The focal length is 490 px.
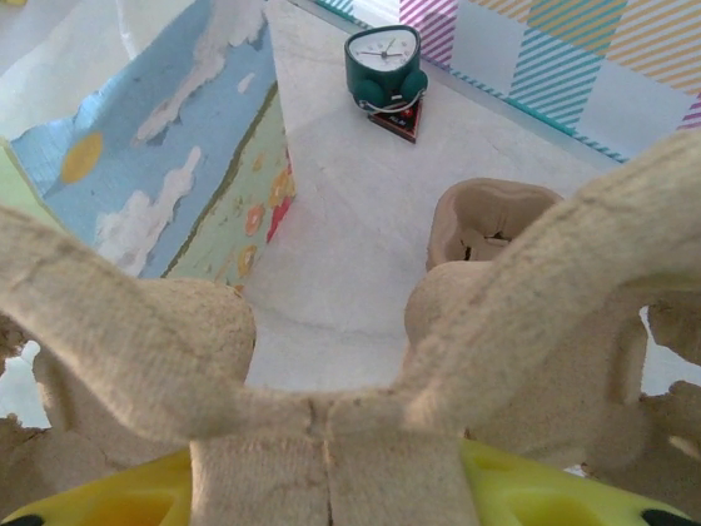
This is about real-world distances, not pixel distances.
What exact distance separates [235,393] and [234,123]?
11.71 inches

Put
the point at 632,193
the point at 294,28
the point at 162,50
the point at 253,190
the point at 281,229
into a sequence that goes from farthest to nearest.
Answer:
the point at 294,28 > the point at 281,229 > the point at 253,190 > the point at 162,50 > the point at 632,193

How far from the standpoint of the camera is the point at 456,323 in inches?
2.40

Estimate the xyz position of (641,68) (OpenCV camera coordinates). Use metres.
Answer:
(0.264, -0.177, 0.459)

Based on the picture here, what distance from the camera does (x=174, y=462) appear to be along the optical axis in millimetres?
76

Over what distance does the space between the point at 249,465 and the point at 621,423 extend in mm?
81

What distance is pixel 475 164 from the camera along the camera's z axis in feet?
1.719

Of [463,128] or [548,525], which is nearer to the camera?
[548,525]

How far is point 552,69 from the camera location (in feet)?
1.727

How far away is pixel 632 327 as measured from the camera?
0.095 meters

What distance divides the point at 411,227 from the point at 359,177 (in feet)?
0.281

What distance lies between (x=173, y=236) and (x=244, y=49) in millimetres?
125

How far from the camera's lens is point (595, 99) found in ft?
1.674

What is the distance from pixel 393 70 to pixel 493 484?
1.720 ft

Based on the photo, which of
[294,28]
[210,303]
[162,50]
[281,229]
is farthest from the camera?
[294,28]

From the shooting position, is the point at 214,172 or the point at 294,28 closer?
the point at 214,172

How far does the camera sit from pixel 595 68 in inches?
19.30

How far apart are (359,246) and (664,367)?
273 millimetres

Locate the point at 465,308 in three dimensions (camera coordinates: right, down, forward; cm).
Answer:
(1.4, 0.6, 6.1)

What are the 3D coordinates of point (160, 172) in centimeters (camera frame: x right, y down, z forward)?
(-10.7, -5.1, 27.3)

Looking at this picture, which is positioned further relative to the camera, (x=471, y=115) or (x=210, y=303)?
(x=471, y=115)

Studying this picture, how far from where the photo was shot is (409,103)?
0.555 meters

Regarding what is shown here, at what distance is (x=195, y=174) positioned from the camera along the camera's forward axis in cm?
30.8
